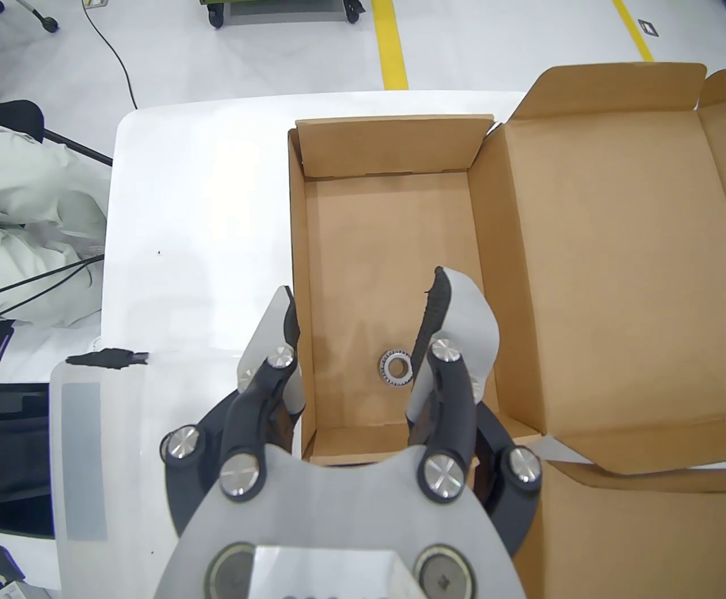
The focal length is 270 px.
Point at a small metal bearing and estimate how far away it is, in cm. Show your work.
Position in the image: (392, 356)
Edge pixels: (395, 349), (395, 386)
Size in pixels = 386 - 349 = 37 px
Real size ≈ 3.6 cm
Distance = focal length · real size / size in pixels = 270 · 3.6 / 37 = 26.3 cm
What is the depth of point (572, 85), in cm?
22.5
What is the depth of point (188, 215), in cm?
31.3
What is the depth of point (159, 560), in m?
0.257
